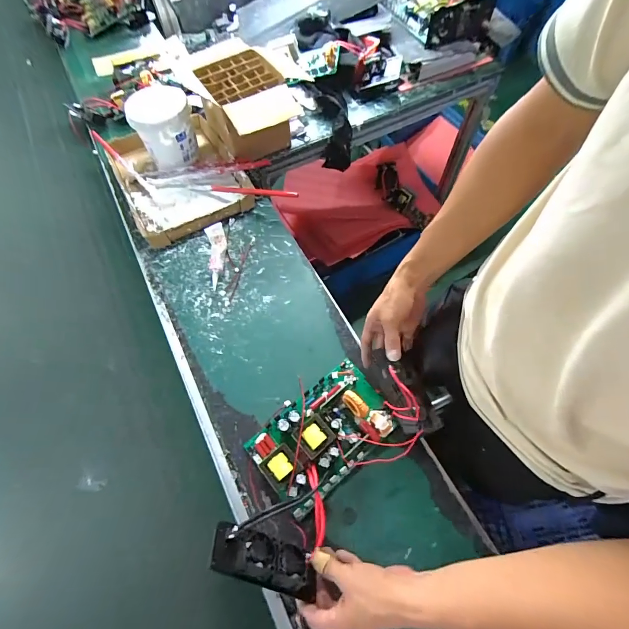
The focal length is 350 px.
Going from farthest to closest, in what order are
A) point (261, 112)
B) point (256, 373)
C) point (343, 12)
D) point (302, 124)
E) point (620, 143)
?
point (343, 12) → point (302, 124) → point (261, 112) → point (256, 373) → point (620, 143)

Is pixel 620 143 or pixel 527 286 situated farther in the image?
pixel 527 286

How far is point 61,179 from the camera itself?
0.811 m

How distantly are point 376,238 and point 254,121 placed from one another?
0.619m

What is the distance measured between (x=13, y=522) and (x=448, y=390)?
4.708 feet

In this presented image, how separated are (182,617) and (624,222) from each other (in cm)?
149.9

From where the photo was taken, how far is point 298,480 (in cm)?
47.3

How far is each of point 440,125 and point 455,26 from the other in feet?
2.312

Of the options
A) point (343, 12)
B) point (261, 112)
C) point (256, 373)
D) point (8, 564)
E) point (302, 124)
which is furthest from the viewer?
point (8, 564)

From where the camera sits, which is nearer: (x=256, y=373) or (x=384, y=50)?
(x=256, y=373)

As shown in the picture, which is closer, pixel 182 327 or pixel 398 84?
pixel 182 327

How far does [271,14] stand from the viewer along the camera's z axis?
3.593 ft

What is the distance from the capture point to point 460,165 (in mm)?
1164

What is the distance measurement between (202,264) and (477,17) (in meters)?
0.916

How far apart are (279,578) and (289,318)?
0.370 metres

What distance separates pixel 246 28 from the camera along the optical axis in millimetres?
1125

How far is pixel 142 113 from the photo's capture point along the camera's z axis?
0.708m

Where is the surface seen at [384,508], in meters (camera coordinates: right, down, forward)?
(0.097, 0.269, 0.484)

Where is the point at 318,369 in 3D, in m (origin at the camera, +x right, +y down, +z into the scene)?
(0.007, 0.092, 0.589)

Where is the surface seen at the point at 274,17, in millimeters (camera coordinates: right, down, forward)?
(-127, -947, 1111)

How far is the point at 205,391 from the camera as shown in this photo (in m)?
0.555

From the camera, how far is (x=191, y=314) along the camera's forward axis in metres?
0.626

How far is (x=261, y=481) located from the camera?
0.497m
